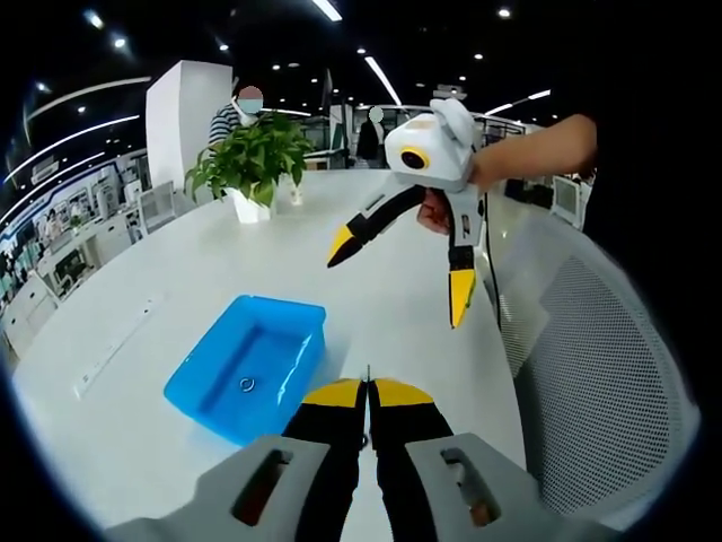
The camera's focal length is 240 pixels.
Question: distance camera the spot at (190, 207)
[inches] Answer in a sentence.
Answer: I'd estimate 90.4 in.

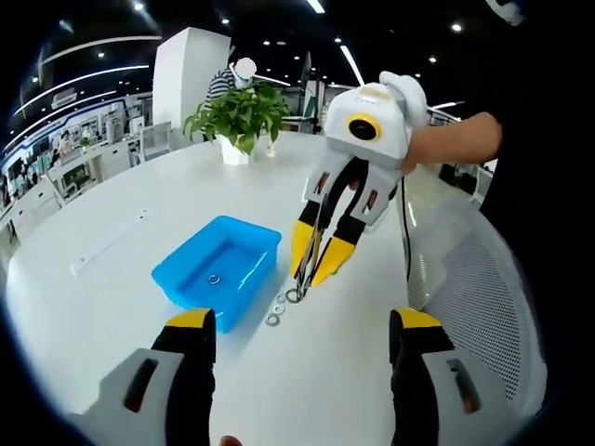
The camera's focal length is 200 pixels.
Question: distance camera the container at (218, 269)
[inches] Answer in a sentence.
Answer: I'd estimate 11.1 in.

